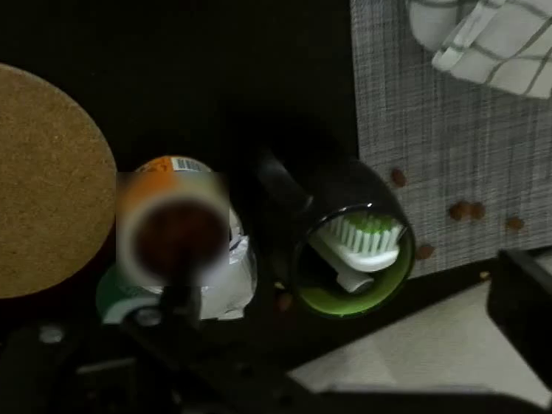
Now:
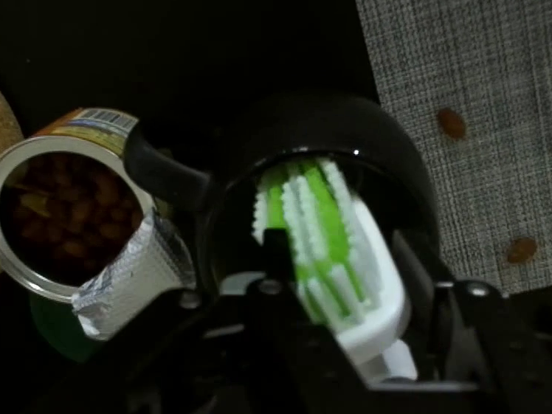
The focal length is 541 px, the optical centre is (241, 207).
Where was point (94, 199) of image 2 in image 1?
[186, 224]
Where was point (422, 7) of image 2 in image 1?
[391, 109]
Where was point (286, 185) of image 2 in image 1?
[356, 234]
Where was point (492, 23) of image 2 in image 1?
[427, 122]
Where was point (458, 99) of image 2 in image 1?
[403, 163]
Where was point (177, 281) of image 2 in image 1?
[249, 280]
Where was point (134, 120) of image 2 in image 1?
[208, 168]
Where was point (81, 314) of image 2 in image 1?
hidden
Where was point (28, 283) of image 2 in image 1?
[143, 282]
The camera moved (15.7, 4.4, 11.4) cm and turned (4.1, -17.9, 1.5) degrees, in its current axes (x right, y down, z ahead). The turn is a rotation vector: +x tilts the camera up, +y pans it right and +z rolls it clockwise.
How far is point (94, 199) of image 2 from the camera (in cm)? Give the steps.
Same point in image 1: (186, 224)
Lens distortion: small
With the camera's turn undone = (186, 224) rotated by (-4.1, 17.9, -1.5) degrees = (358, 263)
Parallax in x = 358 − 94 = 264 px
Pixels from centre = 358 − 241 = 117 px
Depth = (focal length × move right − pixels from centre × move ahead) / parallax = (541 × 15.7 − 117 × 11.4) / 264 = (8493.7 − 1333.8) / 264 = 7159.9 / 264 = 27.1 cm
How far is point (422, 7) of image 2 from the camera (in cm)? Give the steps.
Same point in image 1: (391, 109)
Lens distortion: small
With the camera's turn undone = (391, 109) rotated by (-4.1, 17.9, -1.5) degrees = (592, 130)
Parallax in x = 592 − 422 = 170 px
Pixels from centre = 592 − 241 = 351 px
Depth = (focal length × move right − pixels from centre × move ahead) / parallax = (541 × 15.7 − 351 × 11.4) / 170 = (8493.7 − 4001.4) / 170 = 4492.3 / 170 = 26.4 cm
